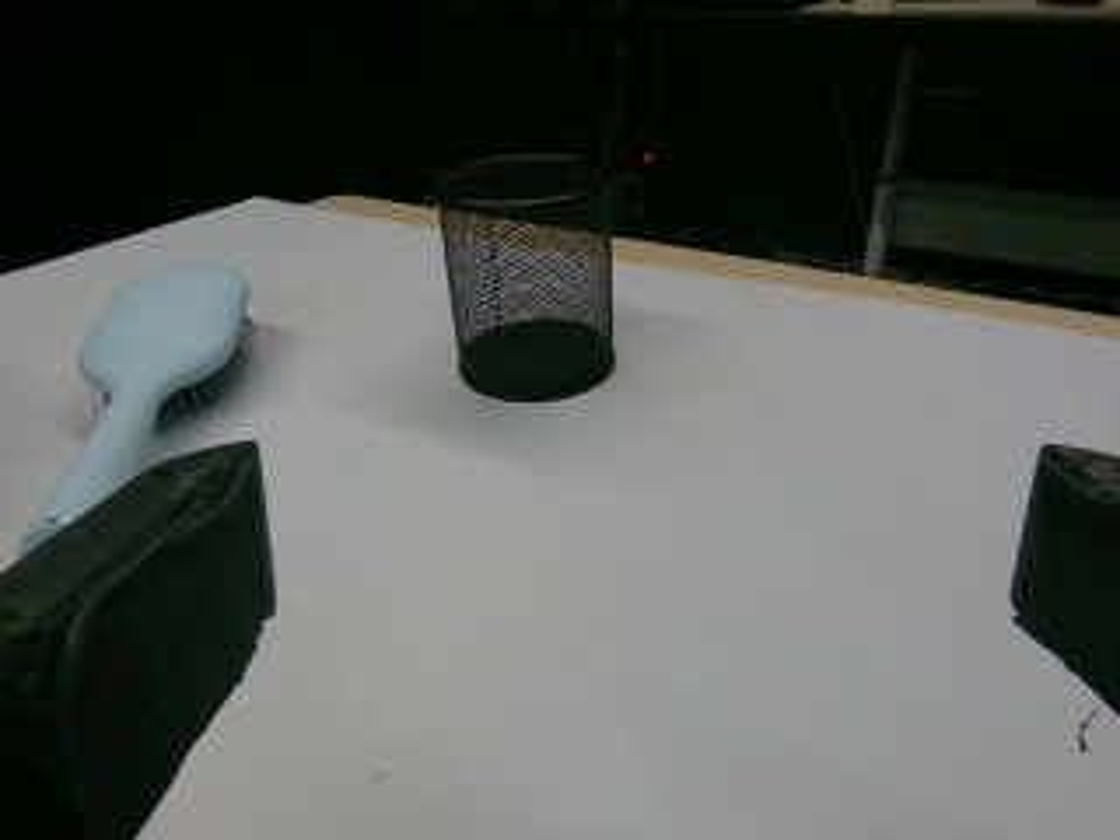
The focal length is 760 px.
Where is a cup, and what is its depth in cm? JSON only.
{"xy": [526, 204], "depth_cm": 32.0}
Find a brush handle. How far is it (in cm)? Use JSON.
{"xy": [106, 463], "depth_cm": 29.7}
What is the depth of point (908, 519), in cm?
28.8
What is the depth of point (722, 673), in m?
0.232
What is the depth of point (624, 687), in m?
0.229
